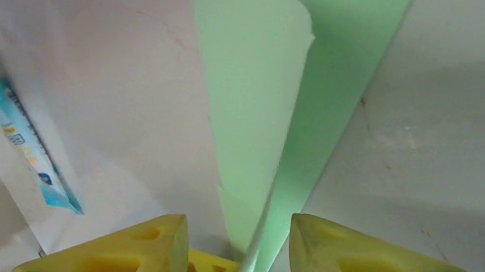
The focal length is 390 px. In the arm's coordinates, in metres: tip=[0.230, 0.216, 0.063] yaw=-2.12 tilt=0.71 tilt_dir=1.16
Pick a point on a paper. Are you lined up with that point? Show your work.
Paper: at (271, 133)
Spot straight below the gripper: (341, 133)
Offset right in the picture ≈ -0.028 m
Offset up in the picture ≈ -0.014 m
Picture right, in the arm's axes = (cos(yaw), sin(yaw)) = (cos(-2.12), sin(-2.12)) = (-0.522, -0.853)
Picture up, in the arm's axes = (-sin(yaw), cos(yaw)) = (0.853, -0.522)
Move = offset right × picture right + offset up × picture up = -0.028 × (-0.522, -0.853) + (-0.014) × (0.853, -0.522) = (0.003, 0.031) m
Goal = tip + move = (0.230, 0.216) + (0.003, 0.031) = (0.233, 0.247) m
Length of the move = √(0.003² + 0.031²) = 0.031 m
Lined up (within 0.02 m)? 0.031 ≥ 0.02, so no
